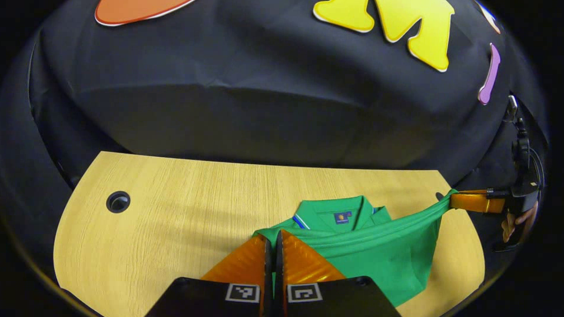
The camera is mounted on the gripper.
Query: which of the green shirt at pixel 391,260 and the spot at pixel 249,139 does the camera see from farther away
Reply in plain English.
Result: The spot at pixel 249,139 is further away.
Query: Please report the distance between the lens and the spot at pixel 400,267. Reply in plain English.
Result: 23.5cm, roughly.
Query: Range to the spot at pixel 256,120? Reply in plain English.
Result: About 33.9cm from the camera.
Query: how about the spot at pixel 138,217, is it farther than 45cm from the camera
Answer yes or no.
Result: no
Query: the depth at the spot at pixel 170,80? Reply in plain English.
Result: Roughly 25.6cm.
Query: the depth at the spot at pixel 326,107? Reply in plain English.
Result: Roughly 33.1cm.
